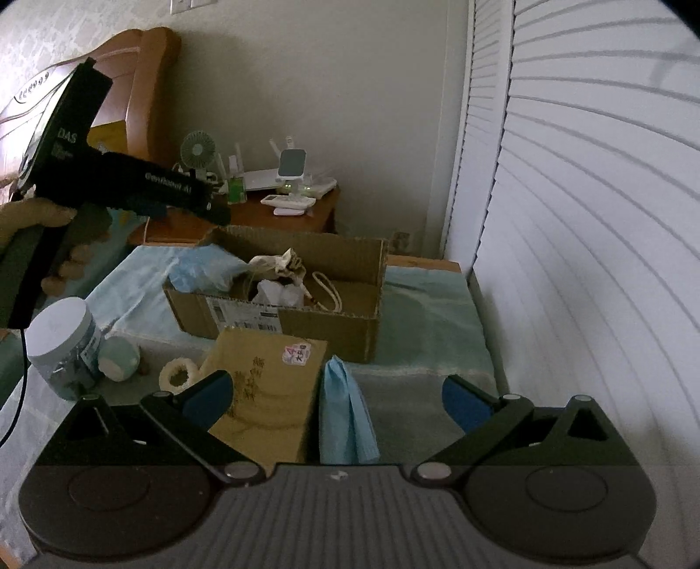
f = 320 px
> Which one's nearer, the cardboard box at (x=280, y=315) or the carved wooden headboard at (x=136, y=66)? Answer in a sentence.
The cardboard box at (x=280, y=315) and the carved wooden headboard at (x=136, y=66) differ in depth, and the closer of them is the cardboard box.
> Find the distance between the folded blue cloth at (x=346, y=416) and the camera. Answer in a sentence.
From where the picture was taken, the folded blue cloth at (x=346, y=416) is about 224 millimeters away.
> So how far away from us is the surface at (x=370, y=349) in this picture? Answer in a sentence.
From where the picture was taken, the surface at (x=370, y=349) is about 309 millimeters away.
> What is the depth value of the surface at (x=546, y=174)? Answer in a sentence.
The range from the camera to the surface at (x=546, y=174) is 254 millimeters.
> Can you tell me which is farther away, the surface at (x=282, y=365) or the surface at (x=240, y=79)? Answer in a sentence.
Of the surface at (x=282, y=365) and the surface at (x=240, y=79), the one farther from the camera is the surface at (x=240, y=79).
> Give me the range from the camera to the surface at (x=466, y=122). Answer in a sentence.
The photo places the surface at (x=466, y=122) at a depth of 713 millimeters.
